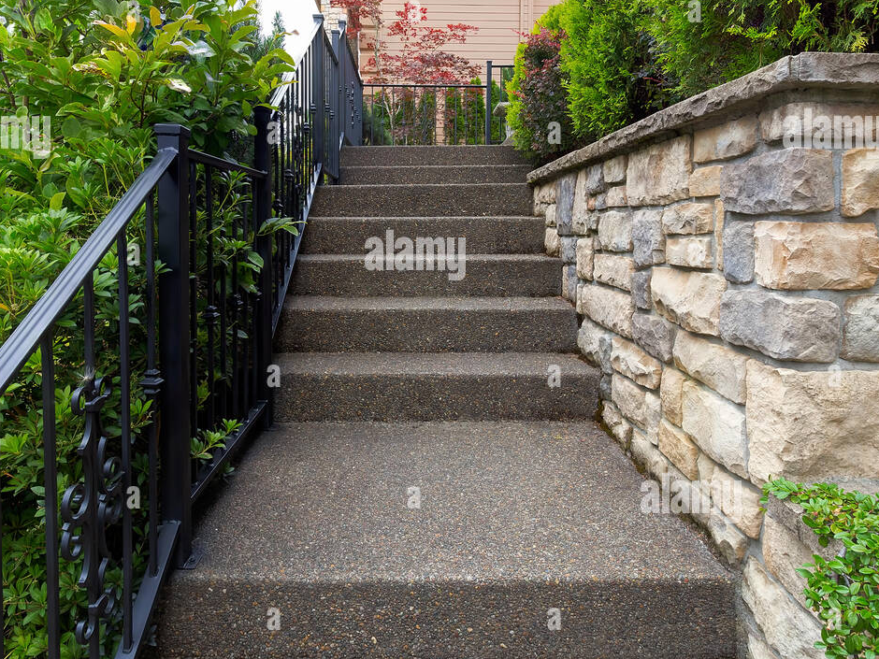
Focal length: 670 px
nearer the camera, the concrete step near <446, 553> or the gray stone block near <780, 325>: the gray stone block
the concrete step near <446, 553> measured length: 1.2 m
